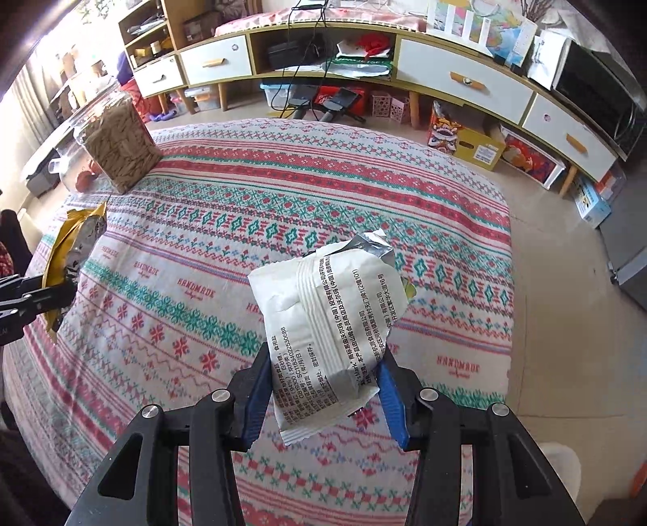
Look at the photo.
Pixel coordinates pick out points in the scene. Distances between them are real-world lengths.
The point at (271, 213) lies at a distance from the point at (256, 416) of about 175 mm.
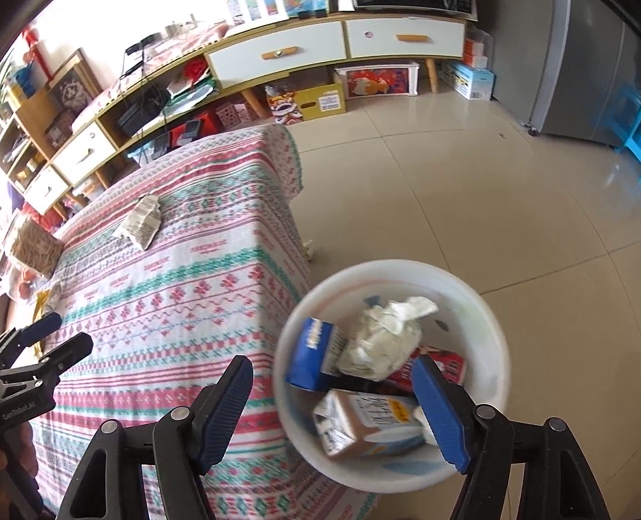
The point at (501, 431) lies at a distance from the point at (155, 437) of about 99 mm.
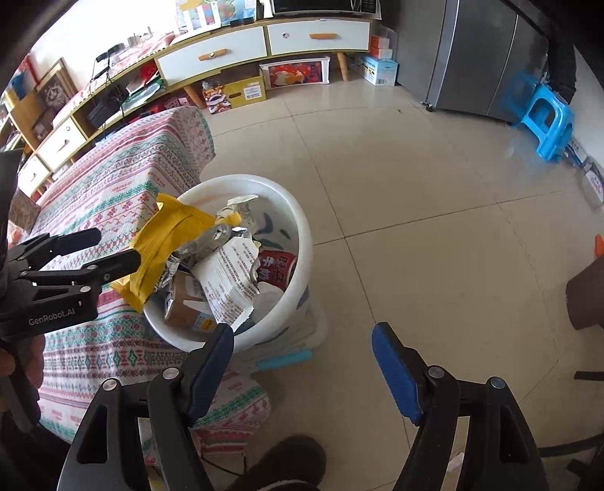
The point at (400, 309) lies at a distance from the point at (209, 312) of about 406 mm.
